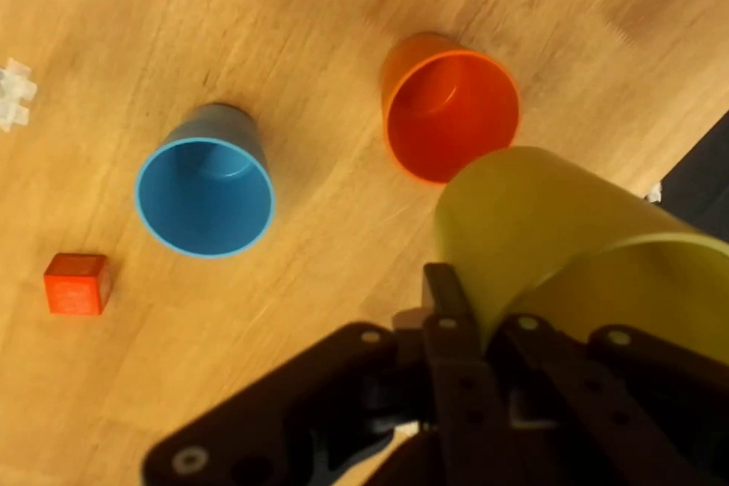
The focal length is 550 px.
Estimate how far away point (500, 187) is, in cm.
17.1
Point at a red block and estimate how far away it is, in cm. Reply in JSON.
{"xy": [77, 285], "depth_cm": 39.8}
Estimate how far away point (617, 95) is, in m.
0.389
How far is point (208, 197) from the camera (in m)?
0.371
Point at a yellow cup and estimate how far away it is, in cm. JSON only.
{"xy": [545, 211], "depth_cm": 14.9}
